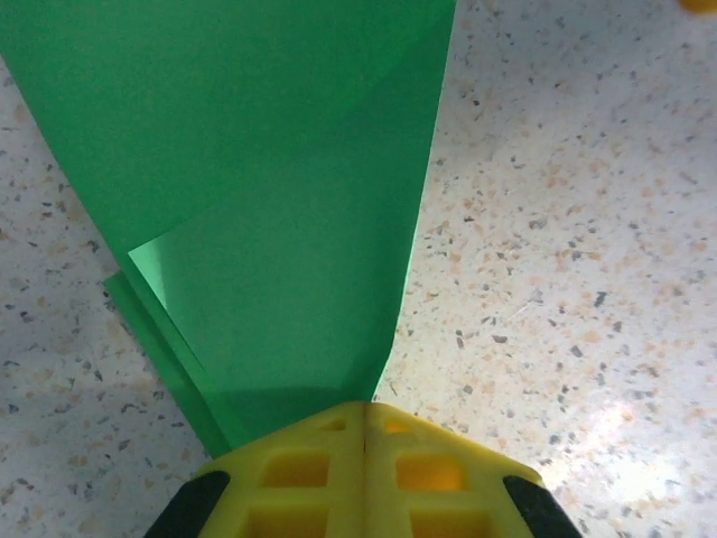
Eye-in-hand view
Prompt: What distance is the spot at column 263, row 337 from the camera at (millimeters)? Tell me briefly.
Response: Somewhere near 115 mm.

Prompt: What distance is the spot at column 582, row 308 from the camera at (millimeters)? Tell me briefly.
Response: Somewhere near 128 mm.

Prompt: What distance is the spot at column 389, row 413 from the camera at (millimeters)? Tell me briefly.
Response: Somewhere near 85 mm.

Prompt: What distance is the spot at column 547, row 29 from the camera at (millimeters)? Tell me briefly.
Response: Somewhere near 152 mm.

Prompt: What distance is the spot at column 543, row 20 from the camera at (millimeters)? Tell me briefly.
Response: Somewhere near 152 mm.

